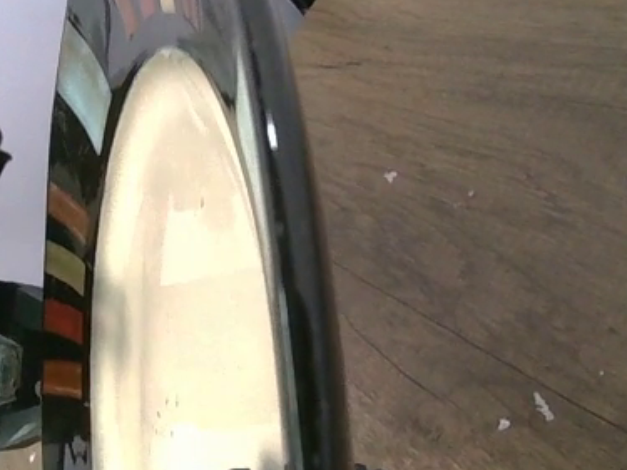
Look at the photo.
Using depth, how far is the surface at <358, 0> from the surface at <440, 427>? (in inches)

approximately 14.7 in

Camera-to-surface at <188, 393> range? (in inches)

approximately 5.9 in

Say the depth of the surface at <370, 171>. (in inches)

approximately 17.2 in

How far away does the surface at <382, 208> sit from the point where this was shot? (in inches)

approximately 16.3 in

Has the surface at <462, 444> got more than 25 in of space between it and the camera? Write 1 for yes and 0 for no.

0

